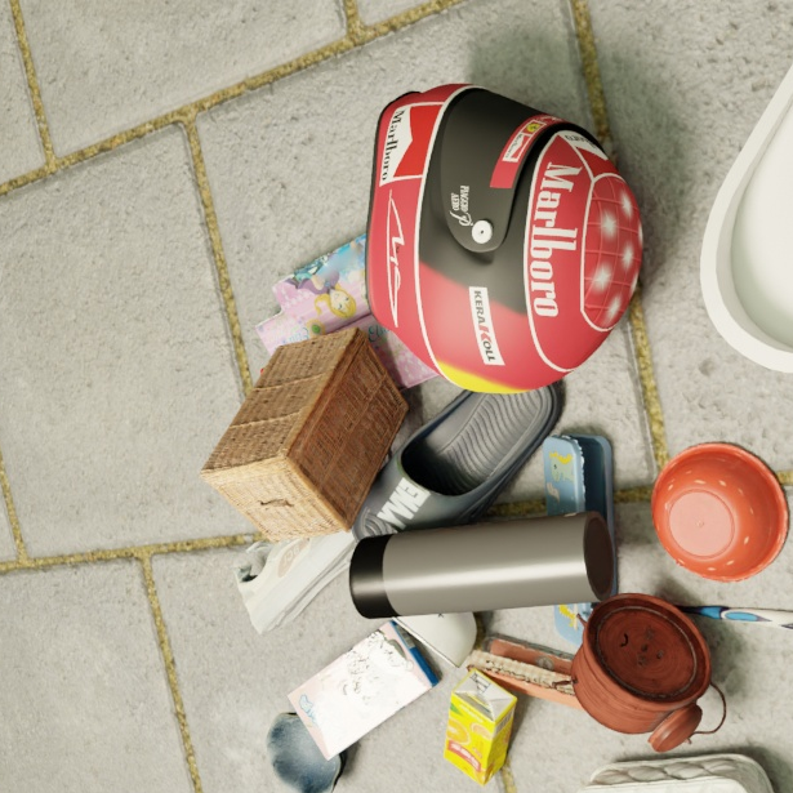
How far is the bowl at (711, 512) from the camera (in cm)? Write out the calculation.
Opposite edges: (721, 442), (721, 582)
Actual size across the line of sight ≈ 12.6 cm
Size in pixels = 582 - 442 = 140 px
Focal length ≈ 1180 px
Distance = focal length * actual size / size in pixels = 1180 * 12.6 / 140 = 106.2 cm
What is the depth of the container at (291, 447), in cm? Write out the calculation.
Opposite edges: (366, 335), (251, 523)
Actual size across the line of sight ≈ 21.6 cm
Size in pixels = sqrt((366 - 251)^2 + (523 - 335)^2) = 220 px
Distance = focal length * actual size / size in pixels = 1180 * 21.6 / 220 = 115.9 cm
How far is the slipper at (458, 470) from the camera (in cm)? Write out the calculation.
Opposite edges: (355, 535), (562, 386)
Actual size across the line of sight ≈ 25.0 cm
Size in pixels = sqrt((562 - 355)^2 + (535 - 386)^2) = 255 px
Distance = focal length * actual size / size in pixels = 1180 * 25.0 / 255 = 115.7 cm
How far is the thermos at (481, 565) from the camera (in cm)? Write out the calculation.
Opposite edges: (349, 577), (615, 555)
Actual size across the line of sight ≈ 25.0 cm
Size in pixels = sqrt((615 - 349)^2 + (577 - 555)^2) = 267 px
Distance = focal length * actual size / size in pixels = 1180 * 25.0 / 267 = 110.5 cm
